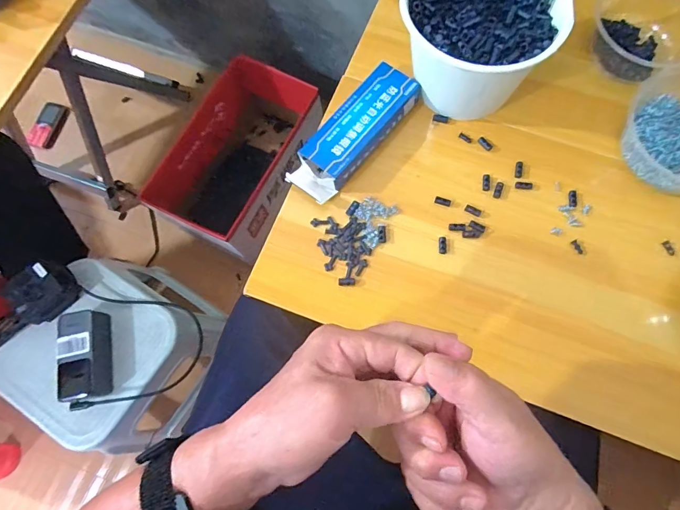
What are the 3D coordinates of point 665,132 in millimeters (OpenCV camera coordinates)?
(367, -138, 435)

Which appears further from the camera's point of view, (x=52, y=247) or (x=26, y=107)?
(x=26, y=107)

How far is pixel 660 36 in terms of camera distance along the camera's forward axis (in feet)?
1.525

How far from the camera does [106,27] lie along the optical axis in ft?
3.709

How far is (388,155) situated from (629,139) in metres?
0.259

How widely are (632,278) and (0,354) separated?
3.077 ft

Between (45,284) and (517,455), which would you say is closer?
(517,455)

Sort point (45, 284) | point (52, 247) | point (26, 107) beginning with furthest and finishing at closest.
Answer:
point (26, 107), point (52, 247), point (45, 284)

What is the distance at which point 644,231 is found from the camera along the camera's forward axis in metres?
0.426

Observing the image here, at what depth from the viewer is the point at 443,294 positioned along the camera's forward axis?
431mm

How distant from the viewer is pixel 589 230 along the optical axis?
1.410ft

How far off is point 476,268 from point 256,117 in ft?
2.543

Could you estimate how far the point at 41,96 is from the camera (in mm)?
1078

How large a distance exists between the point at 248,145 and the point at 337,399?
3.049 feet

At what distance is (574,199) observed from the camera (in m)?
0.438

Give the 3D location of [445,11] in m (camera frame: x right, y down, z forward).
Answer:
(0.109, -0.250, 0.412)

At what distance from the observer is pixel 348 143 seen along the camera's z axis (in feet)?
1.477

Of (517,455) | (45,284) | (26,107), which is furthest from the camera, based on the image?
(26,107)

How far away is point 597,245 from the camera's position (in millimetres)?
425

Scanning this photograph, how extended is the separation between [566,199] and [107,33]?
1245 millimetres

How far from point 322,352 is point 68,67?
0.892 metres

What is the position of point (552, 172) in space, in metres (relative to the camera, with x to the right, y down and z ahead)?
(0.244, -0.095, 0.452)

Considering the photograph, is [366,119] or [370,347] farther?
[366,119]
